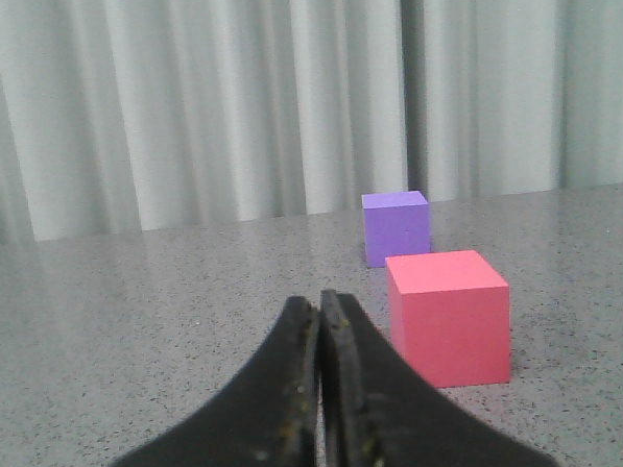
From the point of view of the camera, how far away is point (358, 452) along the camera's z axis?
0.238 ft

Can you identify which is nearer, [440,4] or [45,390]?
[45,390]

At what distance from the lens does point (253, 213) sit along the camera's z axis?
28.36 inches

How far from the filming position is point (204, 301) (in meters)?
0.454

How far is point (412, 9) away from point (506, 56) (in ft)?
0.469

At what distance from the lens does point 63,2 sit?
2.150 ft

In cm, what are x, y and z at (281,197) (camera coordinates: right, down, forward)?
(-4.4, -5.3, 74.6)

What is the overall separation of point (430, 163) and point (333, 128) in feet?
0.478

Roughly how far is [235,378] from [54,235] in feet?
2.327

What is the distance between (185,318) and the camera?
0.425 metres

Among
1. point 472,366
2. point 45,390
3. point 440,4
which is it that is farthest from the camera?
point 440,4

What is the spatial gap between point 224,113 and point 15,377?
1.401 ft

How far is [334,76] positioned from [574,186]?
390mm

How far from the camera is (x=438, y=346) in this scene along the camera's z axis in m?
0.294

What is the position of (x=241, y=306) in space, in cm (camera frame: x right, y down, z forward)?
(-5.9, 6.2, 43.7)

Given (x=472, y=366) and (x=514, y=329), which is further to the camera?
(x=514, y=329)

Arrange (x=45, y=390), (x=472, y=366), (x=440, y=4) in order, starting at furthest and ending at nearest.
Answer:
1. (x=440, y=4)
2. (x=45, y=390)
3. (x=472, y=366)

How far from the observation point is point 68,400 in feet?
1.074

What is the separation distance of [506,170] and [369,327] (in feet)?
2.277

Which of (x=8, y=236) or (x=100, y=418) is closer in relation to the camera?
(x=100, y=418)

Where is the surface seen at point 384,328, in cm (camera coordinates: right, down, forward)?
(5.3, 7.0, 37.6)

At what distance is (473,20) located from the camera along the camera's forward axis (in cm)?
68.6

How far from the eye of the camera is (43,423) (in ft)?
1.003
